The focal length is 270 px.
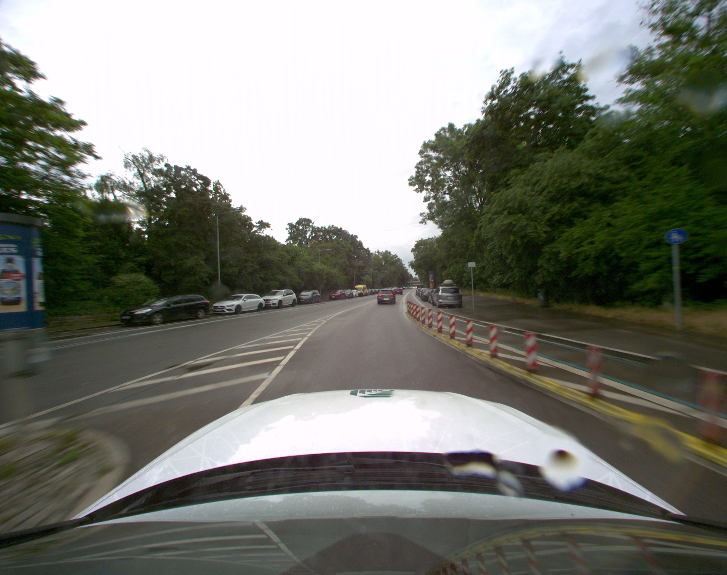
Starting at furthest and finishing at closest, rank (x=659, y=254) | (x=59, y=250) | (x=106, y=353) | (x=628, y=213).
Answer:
(x=59, y=250) → (x=628, y=213) → (x=659, y=254) → (x=106, y=353)

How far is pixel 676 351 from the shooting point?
18.1 ft

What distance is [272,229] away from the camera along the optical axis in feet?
105

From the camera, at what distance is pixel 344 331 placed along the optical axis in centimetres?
954

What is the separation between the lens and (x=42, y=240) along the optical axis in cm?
992

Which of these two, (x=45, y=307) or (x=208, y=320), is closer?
(x=45, y=307)

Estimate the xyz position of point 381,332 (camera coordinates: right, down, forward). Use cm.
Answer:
(43, 156, 923)

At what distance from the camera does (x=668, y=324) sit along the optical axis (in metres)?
8.05

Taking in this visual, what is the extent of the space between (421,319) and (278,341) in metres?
5.30

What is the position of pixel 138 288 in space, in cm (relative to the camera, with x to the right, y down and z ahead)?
(-1422, 15, 1684)

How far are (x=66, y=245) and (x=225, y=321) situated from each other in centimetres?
898

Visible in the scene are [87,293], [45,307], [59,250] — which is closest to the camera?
[45,307]

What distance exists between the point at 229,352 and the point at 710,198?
590 inches

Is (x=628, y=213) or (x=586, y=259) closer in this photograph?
(x=628, y=213)

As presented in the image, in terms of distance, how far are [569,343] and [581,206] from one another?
26.6ft

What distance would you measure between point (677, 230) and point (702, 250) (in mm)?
736

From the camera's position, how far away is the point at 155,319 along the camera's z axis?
540 inches

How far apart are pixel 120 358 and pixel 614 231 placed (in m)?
15.0

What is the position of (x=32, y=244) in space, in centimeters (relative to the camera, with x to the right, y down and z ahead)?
(-1175, -142, 950)

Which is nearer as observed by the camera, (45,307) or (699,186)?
(699,186)

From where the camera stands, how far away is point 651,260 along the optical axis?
326 inches

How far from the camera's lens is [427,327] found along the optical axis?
959 centimetres

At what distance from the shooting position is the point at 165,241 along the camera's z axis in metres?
23.5
